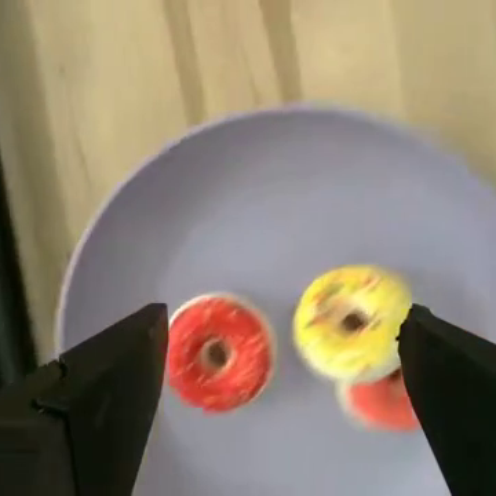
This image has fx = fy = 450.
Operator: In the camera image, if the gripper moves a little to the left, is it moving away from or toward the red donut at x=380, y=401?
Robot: away from
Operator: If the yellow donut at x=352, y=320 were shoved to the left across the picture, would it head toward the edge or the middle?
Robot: the middle
